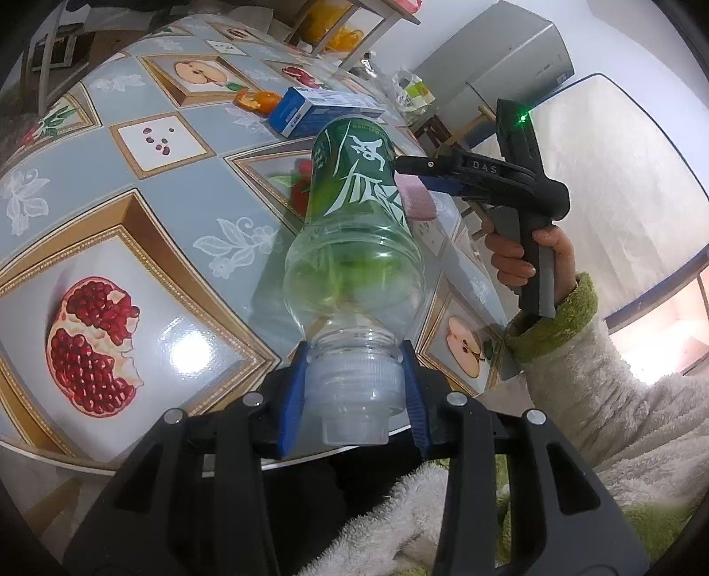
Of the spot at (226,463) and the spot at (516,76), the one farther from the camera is the spot at (516,76).
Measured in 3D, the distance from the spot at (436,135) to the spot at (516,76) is 0.892 m.
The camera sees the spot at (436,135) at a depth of 1.346 m.
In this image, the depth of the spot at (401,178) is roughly 0.270 m.
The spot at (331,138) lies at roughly 0.161 m from the camera.
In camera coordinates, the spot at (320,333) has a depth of 0.106 m.
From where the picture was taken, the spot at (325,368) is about 0.093 m away.
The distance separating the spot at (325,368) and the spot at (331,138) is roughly 0.143 m.
